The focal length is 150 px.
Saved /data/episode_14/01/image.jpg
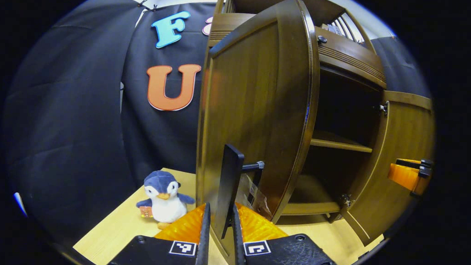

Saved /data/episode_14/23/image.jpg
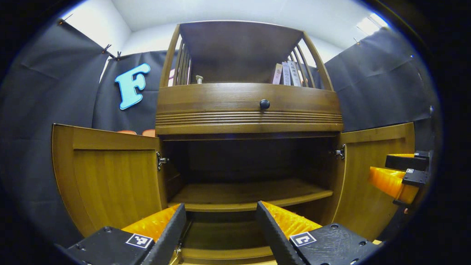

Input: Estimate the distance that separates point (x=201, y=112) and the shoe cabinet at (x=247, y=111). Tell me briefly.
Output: About 11 cm apart.
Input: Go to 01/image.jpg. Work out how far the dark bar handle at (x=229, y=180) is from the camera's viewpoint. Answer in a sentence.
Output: The depth is 11 cm.
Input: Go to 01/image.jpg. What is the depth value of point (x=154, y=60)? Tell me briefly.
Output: 63 cm.
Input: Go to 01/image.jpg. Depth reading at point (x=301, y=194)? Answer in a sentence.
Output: It's 53 cm away.
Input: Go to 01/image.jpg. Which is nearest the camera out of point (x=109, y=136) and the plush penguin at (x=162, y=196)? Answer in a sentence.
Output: That's the plush penguin at (x=162, y=196).
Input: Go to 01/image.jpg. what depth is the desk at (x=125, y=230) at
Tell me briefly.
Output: Depth: 25 cm.
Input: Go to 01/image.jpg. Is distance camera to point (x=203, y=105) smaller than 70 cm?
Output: Yes
